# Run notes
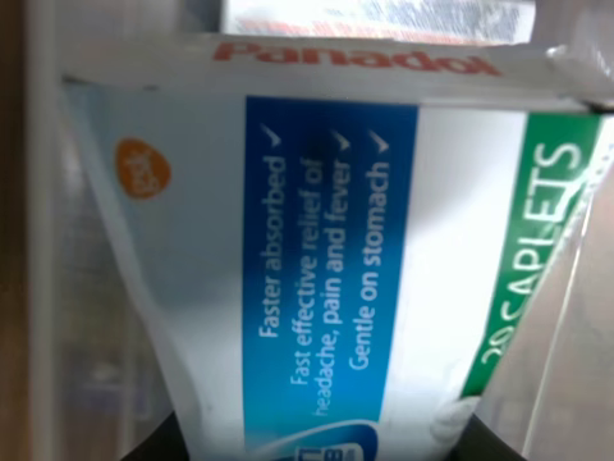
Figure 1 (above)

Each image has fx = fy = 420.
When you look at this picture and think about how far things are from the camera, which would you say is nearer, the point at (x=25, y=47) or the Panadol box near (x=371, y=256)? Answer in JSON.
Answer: {"result": "Panadol box near (x=371, y=256)"}
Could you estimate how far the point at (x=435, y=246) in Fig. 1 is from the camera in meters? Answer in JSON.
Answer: {"result_m": 0.049}
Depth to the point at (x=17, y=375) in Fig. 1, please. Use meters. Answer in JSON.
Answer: {"result_m": 0.197}
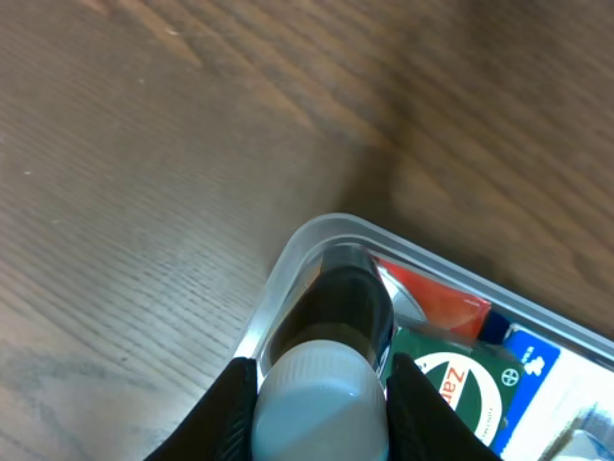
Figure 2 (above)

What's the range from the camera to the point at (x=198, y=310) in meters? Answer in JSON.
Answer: {"result_m": 0.248}
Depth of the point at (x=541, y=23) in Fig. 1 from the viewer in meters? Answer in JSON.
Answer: {"result_m": 0.161}
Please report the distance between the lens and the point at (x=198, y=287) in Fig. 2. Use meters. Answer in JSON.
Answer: {"result_m": 0.246}
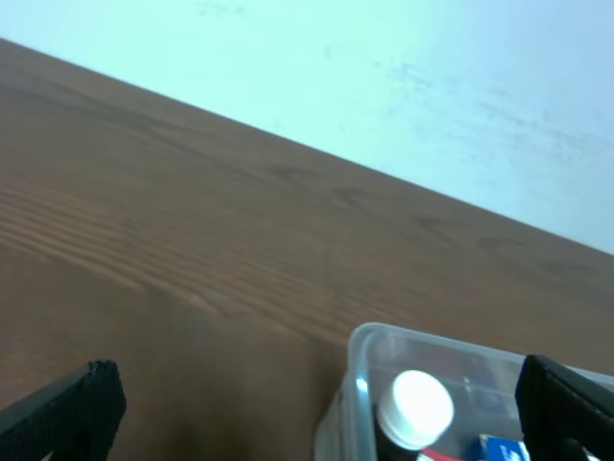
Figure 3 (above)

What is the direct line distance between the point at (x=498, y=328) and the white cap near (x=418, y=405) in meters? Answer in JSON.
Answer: {"result_m": 0.288}
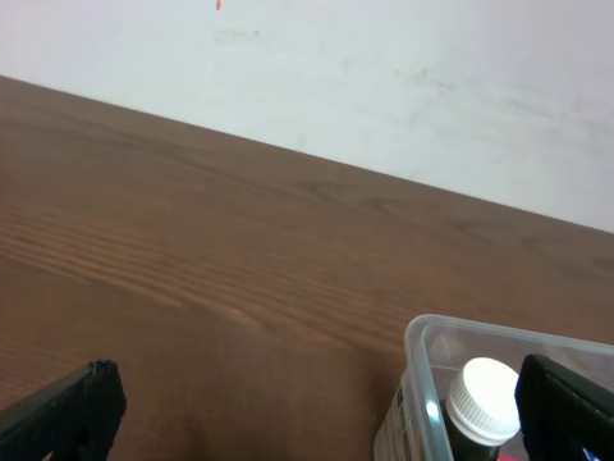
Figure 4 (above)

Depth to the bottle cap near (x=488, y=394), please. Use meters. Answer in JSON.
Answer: {"result_m": 0.164}
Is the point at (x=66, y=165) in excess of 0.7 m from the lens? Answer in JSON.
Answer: {"result": false}
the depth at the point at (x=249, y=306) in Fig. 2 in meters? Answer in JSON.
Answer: {"result_m": 0.247}
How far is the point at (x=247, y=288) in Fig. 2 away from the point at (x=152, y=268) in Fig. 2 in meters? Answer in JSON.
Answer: {"result_m": 0.057}
